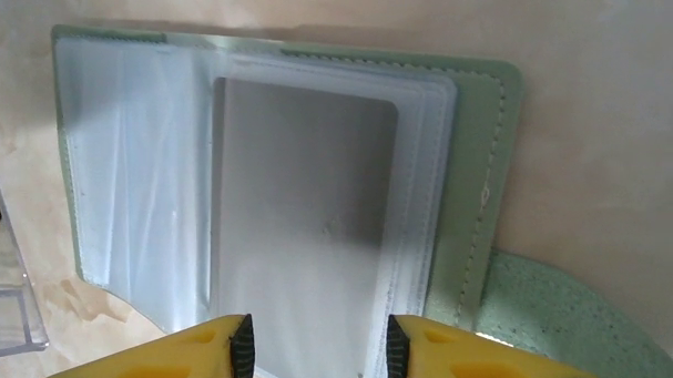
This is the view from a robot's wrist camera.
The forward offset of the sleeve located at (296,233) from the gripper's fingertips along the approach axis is 0.030 m.
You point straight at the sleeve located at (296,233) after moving 0.006 m left and 0.006 m up.
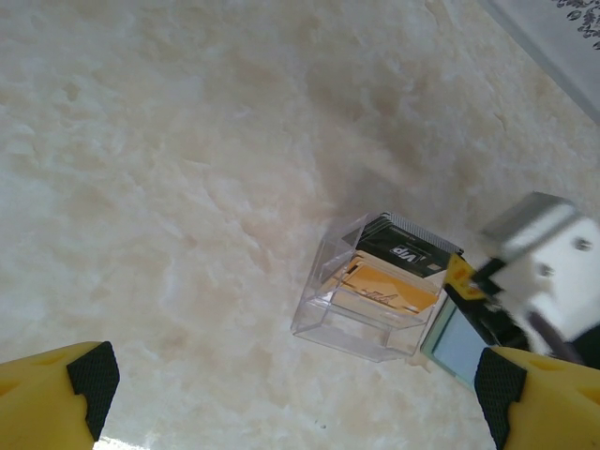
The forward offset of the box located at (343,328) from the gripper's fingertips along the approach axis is 0.212 m.
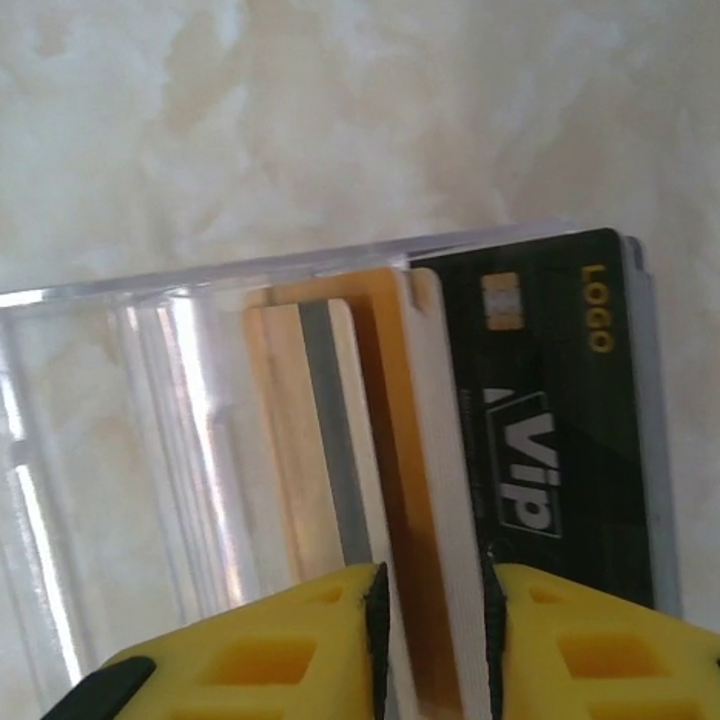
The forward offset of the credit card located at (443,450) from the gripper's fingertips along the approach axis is 0.018 m.
